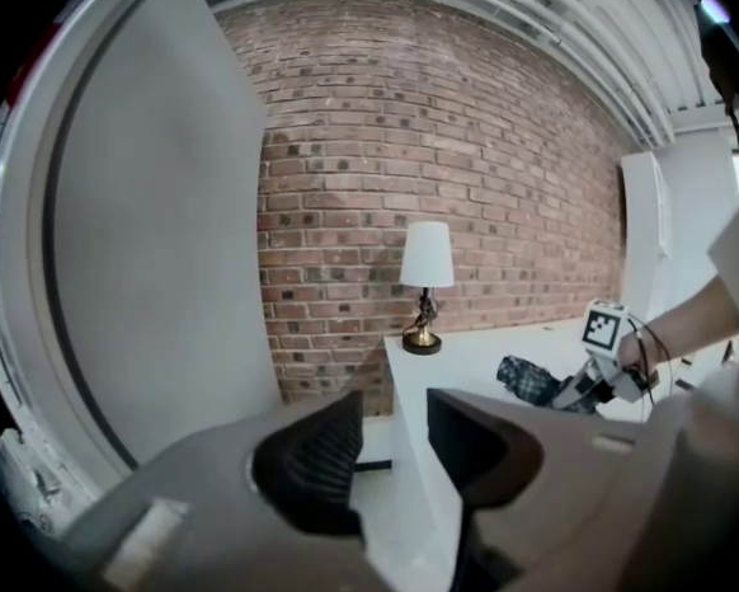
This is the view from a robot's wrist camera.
- How much farther than the umbrella near column 530, row 380 is the surface at column 494, row 369 from the camera? Write numbers in words.
- Eighteen centimetres.
- closer one? the surface at column 560, row 239 / the surface at column 352, row 150
- The surface at column 352, row 150.
- Depth of the surface at column 249, row 233 from the viewer? Write numbers in words.
- Forty-six centimetres.
- how far is it the umbrella near column 530, row 380 to the surface at column 249, row 233
Write numbers in words.
- Seventy-one centimetres.
